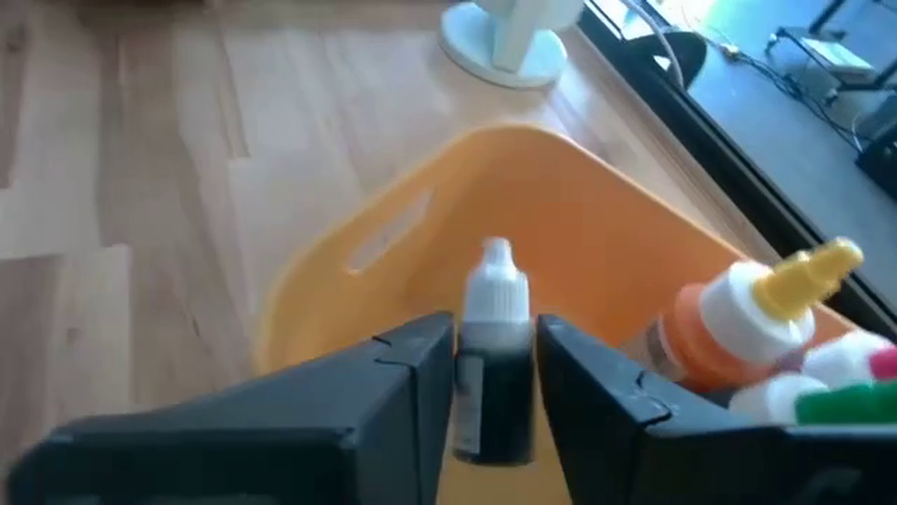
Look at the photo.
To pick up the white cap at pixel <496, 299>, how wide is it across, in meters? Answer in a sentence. Edge to edge, the white cap at pixel <496, 299> spans 0.014 meters.
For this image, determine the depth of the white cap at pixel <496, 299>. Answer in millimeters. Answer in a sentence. From where the picture was taken, the white cap at pixel <496, 299> is about 101 millimeters away.
